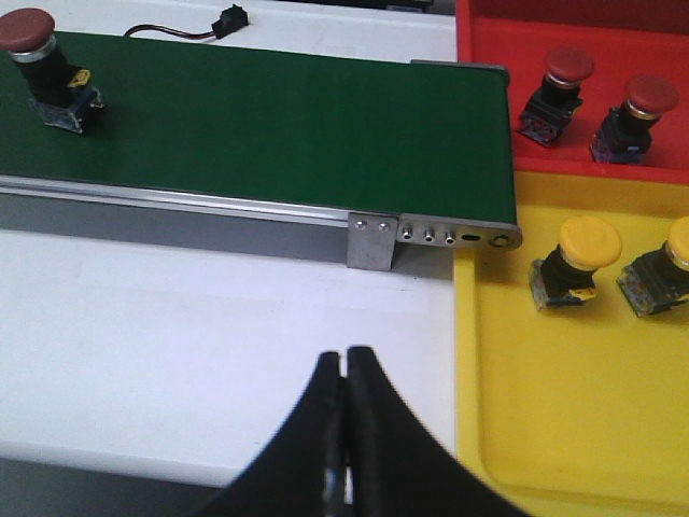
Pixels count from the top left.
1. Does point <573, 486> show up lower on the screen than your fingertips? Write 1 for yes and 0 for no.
1.
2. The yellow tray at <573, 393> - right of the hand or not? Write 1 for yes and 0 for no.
1
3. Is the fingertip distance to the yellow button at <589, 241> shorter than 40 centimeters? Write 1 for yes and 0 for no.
1
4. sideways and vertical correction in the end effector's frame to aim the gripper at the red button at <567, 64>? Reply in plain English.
The alignment correction needed for the red button at <567, 64> in the gripper frame is 17.0 centimeters right and 5.8 centimeters up.
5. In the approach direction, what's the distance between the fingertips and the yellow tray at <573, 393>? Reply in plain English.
The approach depth from the fingertips to the yellow tray at <573, 393> is about 19.9 centimeters.
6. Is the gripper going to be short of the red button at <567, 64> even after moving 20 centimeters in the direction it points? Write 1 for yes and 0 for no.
1
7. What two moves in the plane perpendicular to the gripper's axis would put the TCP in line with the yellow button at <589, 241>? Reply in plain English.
The alignment correction needed for the yellow button at <589, 241> in the end effector's frame is 14.7 centimeters right and 4.1 centimeters down.
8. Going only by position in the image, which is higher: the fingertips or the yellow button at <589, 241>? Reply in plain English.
In the image, the yellow button at <589, 241> appears higher than the fingertips.
